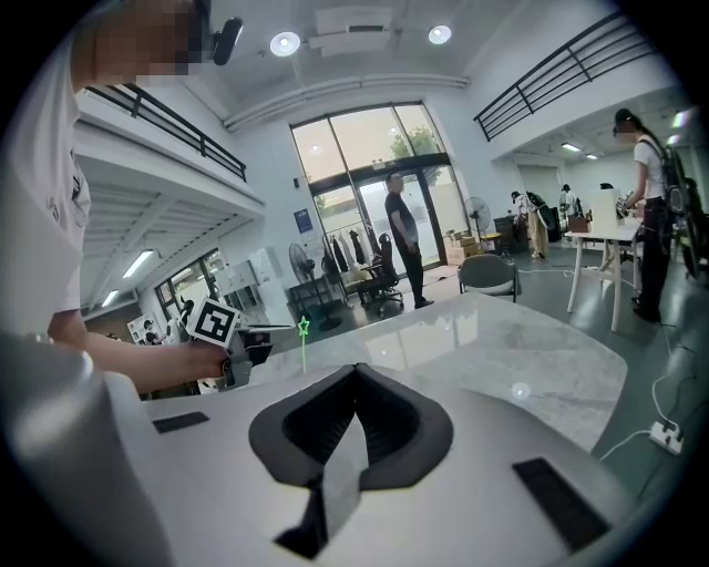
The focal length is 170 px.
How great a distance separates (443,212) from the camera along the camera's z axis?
3.563m

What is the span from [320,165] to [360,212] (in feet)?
4.622

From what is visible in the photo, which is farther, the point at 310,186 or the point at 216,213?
the point at 310,186

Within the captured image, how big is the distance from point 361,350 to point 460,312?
0.381 m

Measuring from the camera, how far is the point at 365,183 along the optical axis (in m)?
3.372

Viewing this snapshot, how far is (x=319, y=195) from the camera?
3343 millimetres

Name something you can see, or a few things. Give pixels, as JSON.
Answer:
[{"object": "stick", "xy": [304, 327]}]

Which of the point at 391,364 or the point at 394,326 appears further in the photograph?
the point at 394,326

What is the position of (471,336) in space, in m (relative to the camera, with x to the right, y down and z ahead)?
(0.336, 0.152, 0.419)

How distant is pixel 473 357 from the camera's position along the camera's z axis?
0.348 meters

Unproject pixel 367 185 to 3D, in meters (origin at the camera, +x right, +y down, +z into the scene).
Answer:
(0.260, -2.180, 3.407)

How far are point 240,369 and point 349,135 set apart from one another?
4.631 m

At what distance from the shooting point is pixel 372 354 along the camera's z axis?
50.7cm

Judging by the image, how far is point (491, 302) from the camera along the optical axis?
1.728ft

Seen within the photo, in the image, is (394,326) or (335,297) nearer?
(394,326)

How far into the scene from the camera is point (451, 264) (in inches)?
139.67

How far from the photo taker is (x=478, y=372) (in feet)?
0.992

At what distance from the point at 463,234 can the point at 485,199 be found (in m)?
1.134
